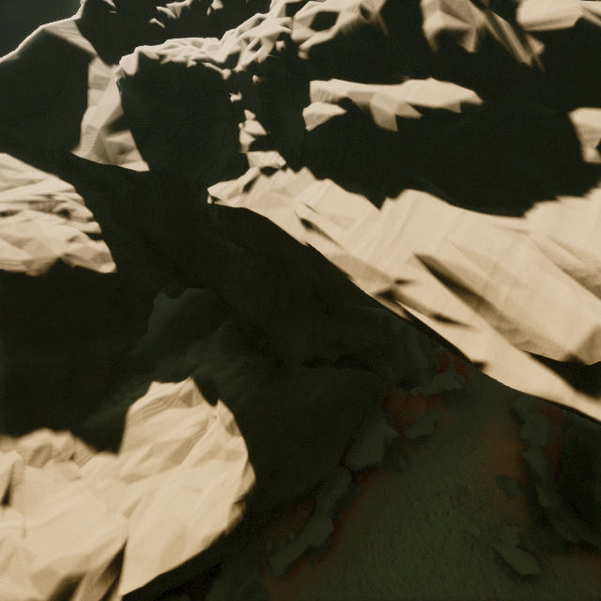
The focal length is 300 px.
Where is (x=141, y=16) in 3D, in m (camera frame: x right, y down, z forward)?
(-9.49, -16.94, 17.92)

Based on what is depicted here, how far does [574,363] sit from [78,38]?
26049 mm

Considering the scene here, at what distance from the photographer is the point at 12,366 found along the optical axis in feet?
36.4

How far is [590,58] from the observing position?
8.39 meters

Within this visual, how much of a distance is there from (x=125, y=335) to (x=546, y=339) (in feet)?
52.5

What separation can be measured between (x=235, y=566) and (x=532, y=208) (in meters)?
16.6

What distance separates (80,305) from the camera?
13.0m

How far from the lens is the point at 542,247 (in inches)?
281

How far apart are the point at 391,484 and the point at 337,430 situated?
5.59 metres

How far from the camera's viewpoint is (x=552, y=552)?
48.1ft

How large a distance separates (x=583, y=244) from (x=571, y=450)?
15384 millimetres

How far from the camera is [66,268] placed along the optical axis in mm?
12516

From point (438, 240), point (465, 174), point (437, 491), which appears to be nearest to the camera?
point (438, 240)

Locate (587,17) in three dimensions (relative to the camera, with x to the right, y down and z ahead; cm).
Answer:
(785, -774, 822)

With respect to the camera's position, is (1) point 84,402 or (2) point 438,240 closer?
(2) point 438,240

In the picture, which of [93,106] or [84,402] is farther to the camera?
[93,106]

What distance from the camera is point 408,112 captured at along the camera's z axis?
8797mm

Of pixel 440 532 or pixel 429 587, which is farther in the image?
pixel 440 532

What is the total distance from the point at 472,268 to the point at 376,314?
653 centimetres

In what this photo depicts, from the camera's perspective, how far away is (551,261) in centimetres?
700

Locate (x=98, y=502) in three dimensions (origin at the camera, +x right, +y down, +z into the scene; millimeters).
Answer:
(-6976, 6976, 10359)

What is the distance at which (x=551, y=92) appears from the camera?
879 centimetres

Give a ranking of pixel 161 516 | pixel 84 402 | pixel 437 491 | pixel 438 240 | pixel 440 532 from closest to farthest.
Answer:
pixel 438 240, pixel 161 516, pixel 84 402, pixel 440 532, pixel 437 491
